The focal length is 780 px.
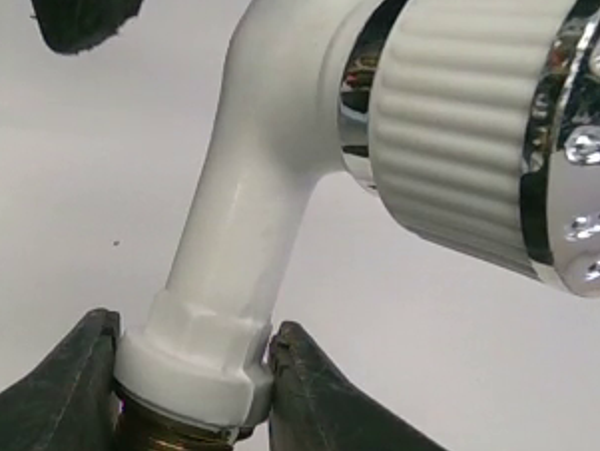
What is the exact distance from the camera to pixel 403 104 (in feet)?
0.30

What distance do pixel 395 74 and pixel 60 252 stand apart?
0.38 metres

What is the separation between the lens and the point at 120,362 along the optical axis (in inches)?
4.87

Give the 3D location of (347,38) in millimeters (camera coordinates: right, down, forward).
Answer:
(6, -24, 103)

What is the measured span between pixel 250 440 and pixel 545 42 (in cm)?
39.1

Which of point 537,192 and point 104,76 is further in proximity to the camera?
point 104,76

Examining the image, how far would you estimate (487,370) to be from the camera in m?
0.53

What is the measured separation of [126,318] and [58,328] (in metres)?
0.04

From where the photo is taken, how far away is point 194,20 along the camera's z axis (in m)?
0.55

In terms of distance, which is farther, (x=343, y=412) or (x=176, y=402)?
(x=176, y=402)

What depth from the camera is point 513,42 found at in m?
0.08

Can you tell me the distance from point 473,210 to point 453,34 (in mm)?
19

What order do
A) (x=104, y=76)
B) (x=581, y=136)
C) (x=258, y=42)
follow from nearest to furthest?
(x=581, y=136) → (x=258, y=42) → (x=104, y=76)

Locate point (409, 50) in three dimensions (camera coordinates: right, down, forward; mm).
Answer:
(12, -20, 91)

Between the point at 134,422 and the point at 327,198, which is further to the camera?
the point at 327,198

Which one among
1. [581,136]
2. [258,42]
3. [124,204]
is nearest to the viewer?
[581,136]

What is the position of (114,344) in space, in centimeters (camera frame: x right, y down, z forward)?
(-3.2, 2.1, 13.3)

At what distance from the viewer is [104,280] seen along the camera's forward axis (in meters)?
0.44

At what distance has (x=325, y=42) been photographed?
107mm

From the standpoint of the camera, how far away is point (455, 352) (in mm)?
527

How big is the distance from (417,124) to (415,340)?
44.0 centimetres

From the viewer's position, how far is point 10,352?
1.328ft

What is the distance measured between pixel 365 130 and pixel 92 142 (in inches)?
16.01
